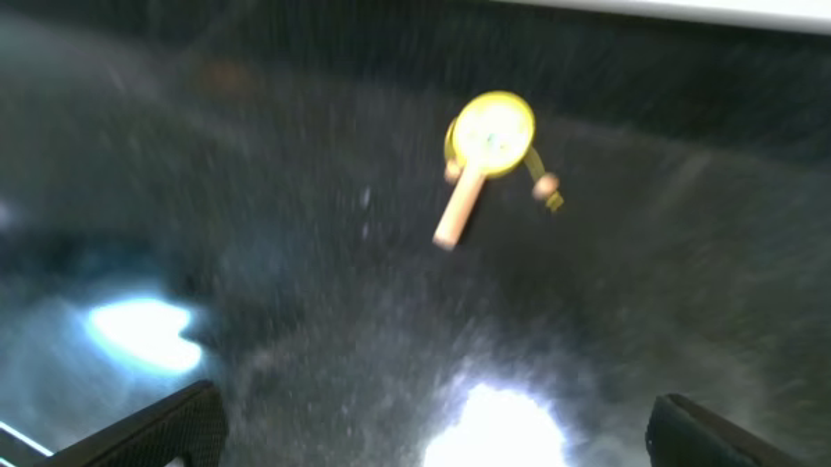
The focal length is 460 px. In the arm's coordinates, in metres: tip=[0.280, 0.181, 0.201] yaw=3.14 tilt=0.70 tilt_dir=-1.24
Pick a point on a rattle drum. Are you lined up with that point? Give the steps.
Rattle drum: pixel (487, 139)
Where the gripper would land, going straight down: (525, 352)
Error right in the image ≈ -0.024 m
Error up in the image ≈ 0.138 m
Image right, in the arm's axes = (cos(yaw), sin(yaw)) = (cos(3.14), sin(3.14)) = (-1.000, 0.002)
Image up, in the arm's axes = (-sin(yaw), cos(yaw)) = (-0.002, -1.000)
Move = error right × image right + error up × image up = -0.024 × (-1.000, 0.002) + 0.138 × (-0.002, -1.000) = (0.024, -0.138) m
Goal = tip + move = (0.280, 0.181) + (0.024, -0.138) = (0.304, 0.043) m
Distance to move = √(0.024² + (-0.138)²) = 0.140 m
Lined up (within 0.02 m)? 0.140 ≥ 0.02, so no
